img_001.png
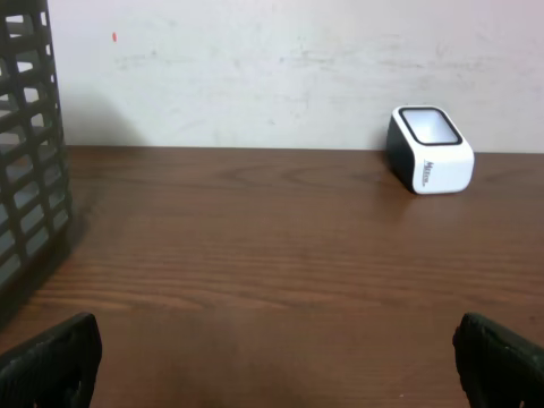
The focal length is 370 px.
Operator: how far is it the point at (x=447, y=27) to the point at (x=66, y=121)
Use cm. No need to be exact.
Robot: around 60 centimetres
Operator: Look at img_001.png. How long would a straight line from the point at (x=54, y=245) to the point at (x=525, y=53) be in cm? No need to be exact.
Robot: around 69 centimetres
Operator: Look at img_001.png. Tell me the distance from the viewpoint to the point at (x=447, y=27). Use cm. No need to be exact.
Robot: around 53 centimetres
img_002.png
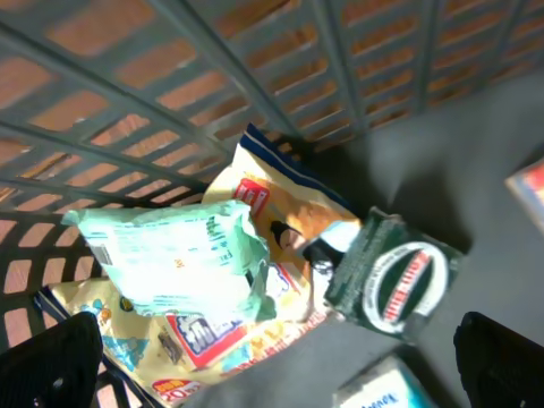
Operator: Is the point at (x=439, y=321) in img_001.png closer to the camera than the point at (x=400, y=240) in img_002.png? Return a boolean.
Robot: false
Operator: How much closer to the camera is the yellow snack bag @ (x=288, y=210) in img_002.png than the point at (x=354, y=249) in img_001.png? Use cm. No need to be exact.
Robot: 20 centimetres
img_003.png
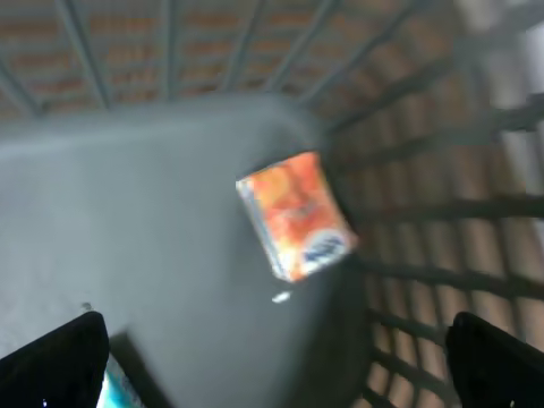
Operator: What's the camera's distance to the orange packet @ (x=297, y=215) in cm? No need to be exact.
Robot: around 24 centimetres
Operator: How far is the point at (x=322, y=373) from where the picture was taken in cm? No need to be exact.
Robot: around 26 centimetres
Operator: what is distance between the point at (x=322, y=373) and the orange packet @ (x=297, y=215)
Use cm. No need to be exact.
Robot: around 12 centimetres
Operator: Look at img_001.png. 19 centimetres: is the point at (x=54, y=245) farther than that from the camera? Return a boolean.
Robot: true
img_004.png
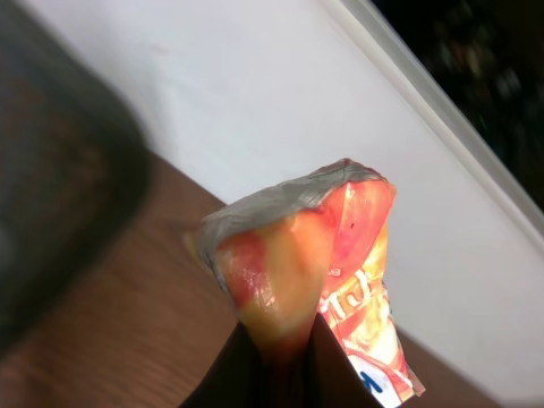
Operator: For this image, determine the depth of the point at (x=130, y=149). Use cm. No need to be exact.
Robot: around 58 centimetres
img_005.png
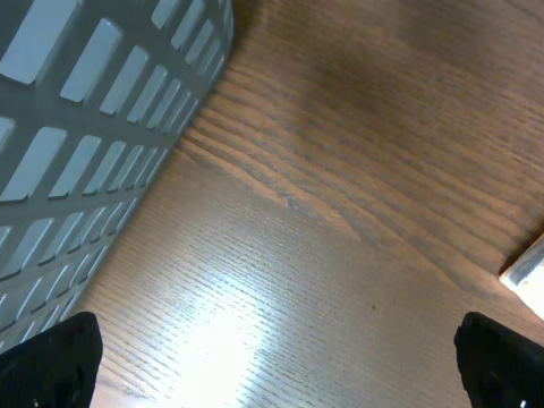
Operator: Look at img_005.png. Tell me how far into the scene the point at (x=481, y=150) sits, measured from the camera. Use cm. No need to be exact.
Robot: around 26 centimetres
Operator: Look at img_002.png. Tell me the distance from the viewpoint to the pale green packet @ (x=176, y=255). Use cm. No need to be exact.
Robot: around 18 centimetres
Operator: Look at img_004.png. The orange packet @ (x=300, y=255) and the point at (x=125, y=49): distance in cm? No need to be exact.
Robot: around 50 centimetres
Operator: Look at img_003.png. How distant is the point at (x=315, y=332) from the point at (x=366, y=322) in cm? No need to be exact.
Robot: around 4 centimetres
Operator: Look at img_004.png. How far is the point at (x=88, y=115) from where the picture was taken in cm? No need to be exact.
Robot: around 55 centimetres
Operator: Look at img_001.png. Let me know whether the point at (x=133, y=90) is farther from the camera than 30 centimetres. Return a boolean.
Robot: true
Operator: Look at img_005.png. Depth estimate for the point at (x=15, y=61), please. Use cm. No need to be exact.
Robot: around 9 centimetres
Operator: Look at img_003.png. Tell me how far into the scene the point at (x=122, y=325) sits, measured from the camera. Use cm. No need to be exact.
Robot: around 23 centimetres
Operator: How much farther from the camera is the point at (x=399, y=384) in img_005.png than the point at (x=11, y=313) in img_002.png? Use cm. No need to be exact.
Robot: 5 centimetres
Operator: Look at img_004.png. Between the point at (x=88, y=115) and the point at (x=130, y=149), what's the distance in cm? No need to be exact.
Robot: around 8 centimetres
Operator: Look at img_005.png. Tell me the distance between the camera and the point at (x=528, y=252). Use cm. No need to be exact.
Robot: around 25 centimetres
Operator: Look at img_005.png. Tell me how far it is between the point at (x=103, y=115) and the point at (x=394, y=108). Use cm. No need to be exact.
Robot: around 20 centimetres
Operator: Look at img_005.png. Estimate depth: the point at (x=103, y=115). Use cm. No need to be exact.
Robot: around 15 centimetres
